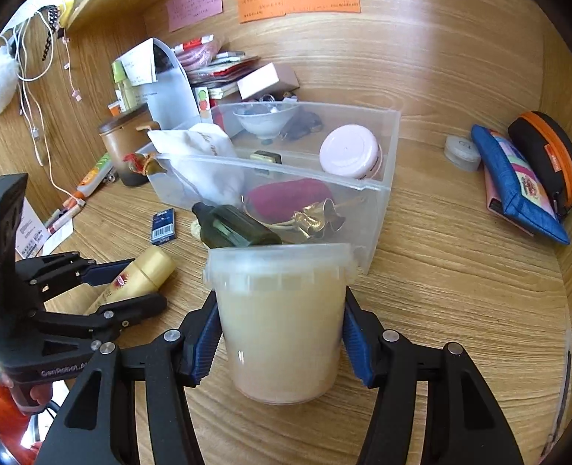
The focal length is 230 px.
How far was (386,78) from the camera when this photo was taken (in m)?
0.272

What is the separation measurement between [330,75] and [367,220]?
0.304m

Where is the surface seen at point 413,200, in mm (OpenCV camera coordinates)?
(137, -34, 219)

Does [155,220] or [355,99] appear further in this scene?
[355,99]

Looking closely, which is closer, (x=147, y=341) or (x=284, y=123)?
(x=147, y=341)

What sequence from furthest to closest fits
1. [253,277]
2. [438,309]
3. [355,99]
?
[355,99], [438,309], [253,277]

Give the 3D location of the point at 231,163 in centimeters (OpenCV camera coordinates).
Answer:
(-3.8, -4.8, 15.1)

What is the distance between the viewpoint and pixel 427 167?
26.2 cm

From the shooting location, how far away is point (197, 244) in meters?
0.203

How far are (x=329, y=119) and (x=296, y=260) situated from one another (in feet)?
0.754

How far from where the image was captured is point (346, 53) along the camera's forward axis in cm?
26.8

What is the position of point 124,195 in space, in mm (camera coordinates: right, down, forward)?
(-252, -58, 292)

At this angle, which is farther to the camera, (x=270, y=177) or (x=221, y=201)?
(x=221, y=201)

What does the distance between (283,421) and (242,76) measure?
429mm

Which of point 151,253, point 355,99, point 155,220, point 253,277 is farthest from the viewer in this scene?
point 355,99

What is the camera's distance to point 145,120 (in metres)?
0.258

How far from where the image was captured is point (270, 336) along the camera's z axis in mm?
74

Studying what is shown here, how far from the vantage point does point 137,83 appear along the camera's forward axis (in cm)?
26.6

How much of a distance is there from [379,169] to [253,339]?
0.186 m

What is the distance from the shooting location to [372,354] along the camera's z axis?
67 mm

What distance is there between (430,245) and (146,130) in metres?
0.375

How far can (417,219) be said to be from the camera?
198 mm
